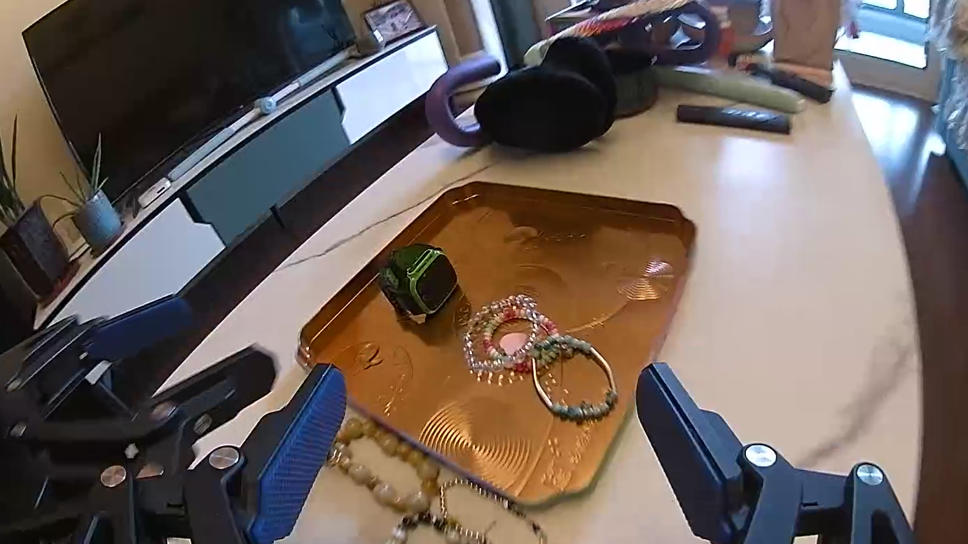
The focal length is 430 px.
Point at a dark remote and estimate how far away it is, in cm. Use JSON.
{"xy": [731, 117], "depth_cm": 43.9}
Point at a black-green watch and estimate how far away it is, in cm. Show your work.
Position in the image: (416, 278)
Edges: (387, 298), (449, 261)
Size in pixels = sqrt((449 - 387)^2 + (298 - 261)^2) = 72 px
True size: about 5.6 cm
Distance from the camera = focal length * true size / size in pixels = 430 * 5.6 / 72 = 33.4 cm
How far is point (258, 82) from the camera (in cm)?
120.6
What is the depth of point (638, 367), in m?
0.249
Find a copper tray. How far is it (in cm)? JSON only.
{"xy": [603, 265], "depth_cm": 32.5}
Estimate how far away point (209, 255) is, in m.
1.053
